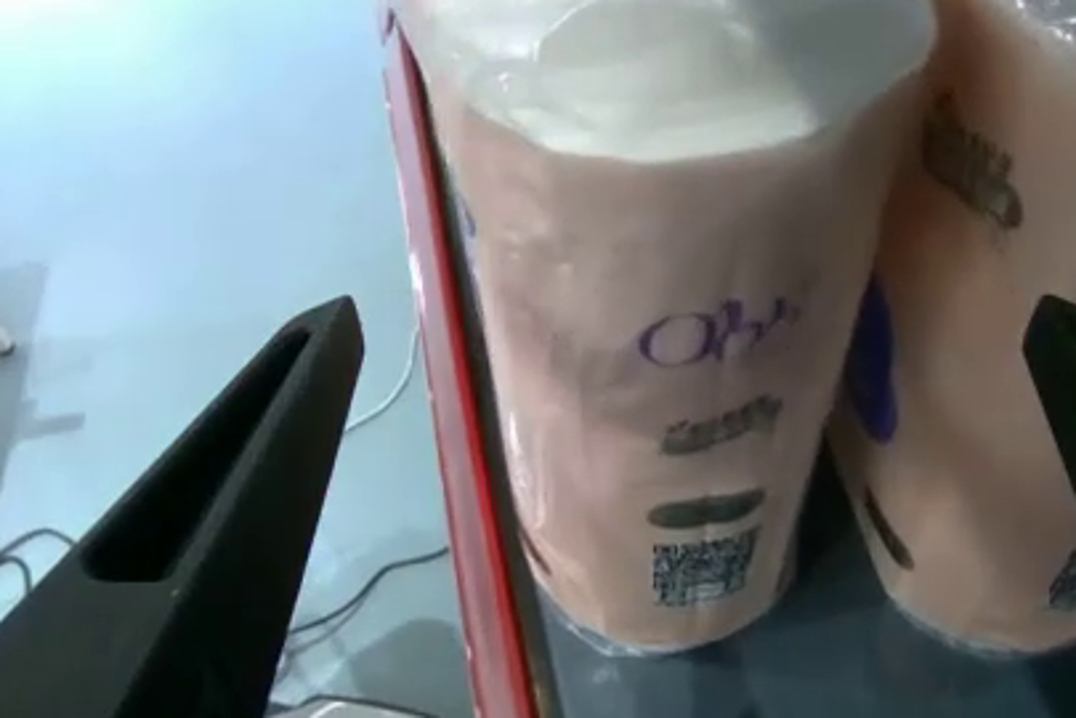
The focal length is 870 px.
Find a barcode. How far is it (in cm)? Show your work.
Pixel: (705, 567)
Endpoints: (654, 579), (751, 561)
Apparent size = √((751 - 654)² + (579 - 561)²) = 99 px
True size ≈ 2.5 cm
Distance from the camera = focal length · true size / apparent size = 870 · 2.5 / 99 = 22.0 cm
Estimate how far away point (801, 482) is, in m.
0.213
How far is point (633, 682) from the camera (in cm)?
25.6
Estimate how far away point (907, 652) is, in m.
0.255
